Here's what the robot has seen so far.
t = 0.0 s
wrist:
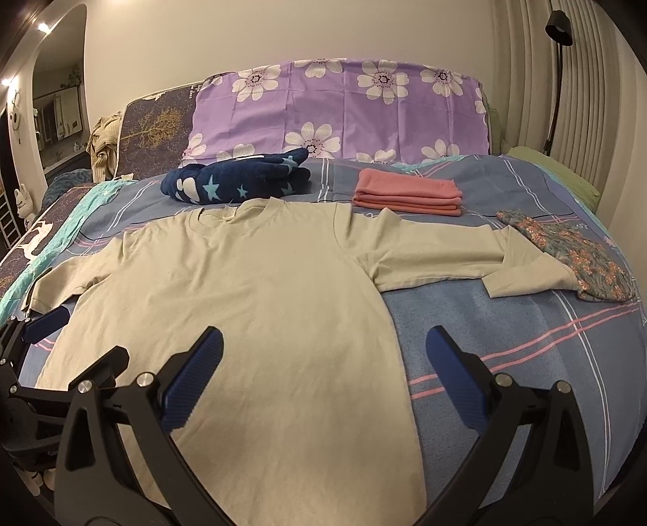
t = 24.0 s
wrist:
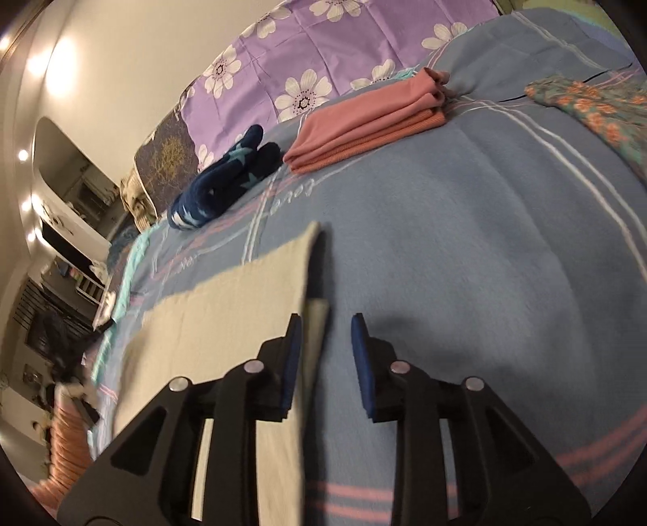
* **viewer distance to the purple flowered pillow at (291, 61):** 0.702m.
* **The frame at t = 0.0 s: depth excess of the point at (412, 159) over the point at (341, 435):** 0.797m.
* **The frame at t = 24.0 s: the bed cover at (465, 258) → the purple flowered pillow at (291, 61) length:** 0.950m.
